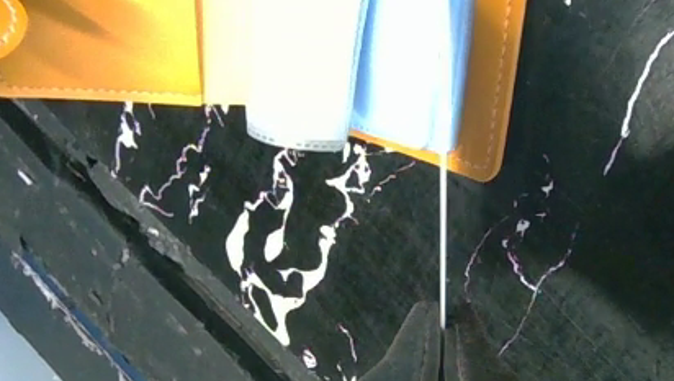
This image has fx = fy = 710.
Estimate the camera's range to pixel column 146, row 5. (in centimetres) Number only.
20

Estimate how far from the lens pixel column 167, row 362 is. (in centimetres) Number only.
32

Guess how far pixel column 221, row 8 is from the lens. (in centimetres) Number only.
20

